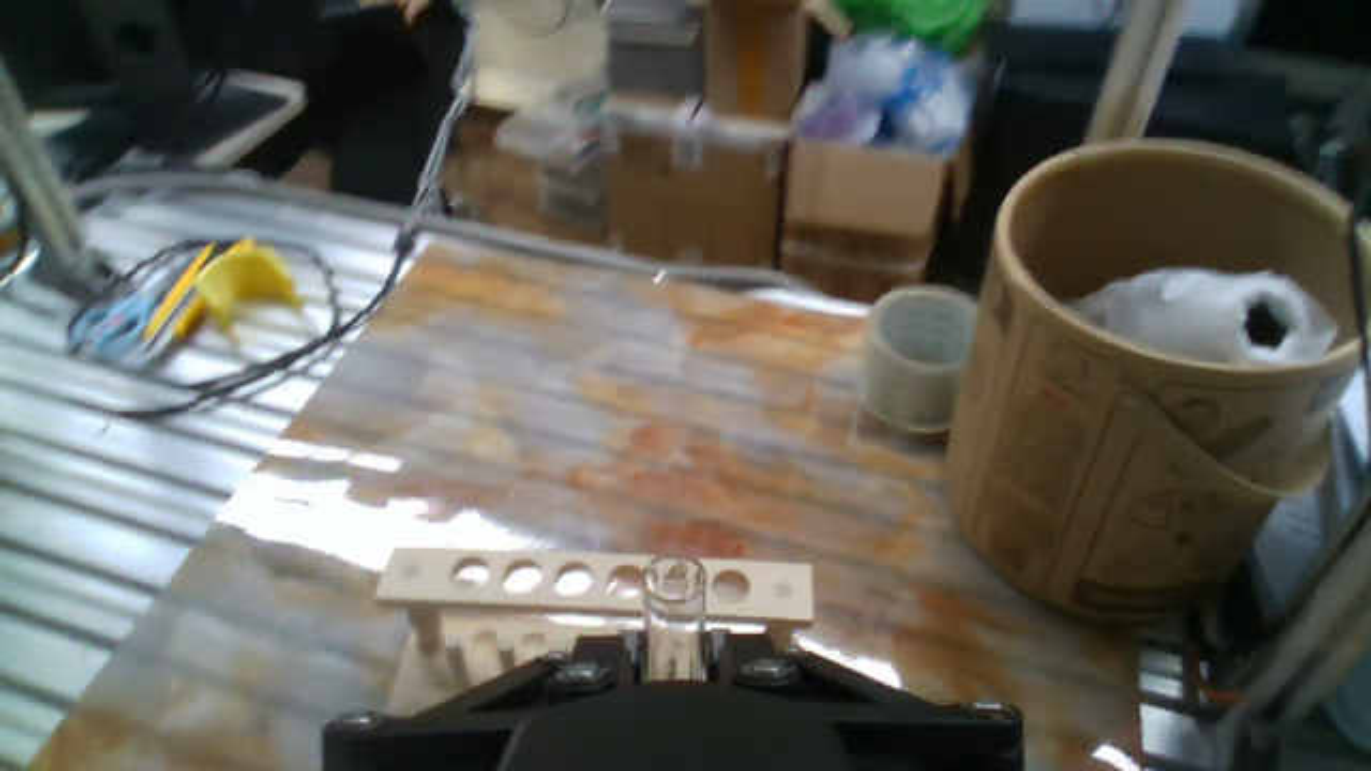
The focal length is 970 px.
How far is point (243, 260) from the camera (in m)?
0.817
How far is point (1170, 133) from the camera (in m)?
1.711
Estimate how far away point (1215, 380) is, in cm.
46.3
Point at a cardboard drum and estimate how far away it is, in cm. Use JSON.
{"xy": [1130, 450], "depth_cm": 50.9}
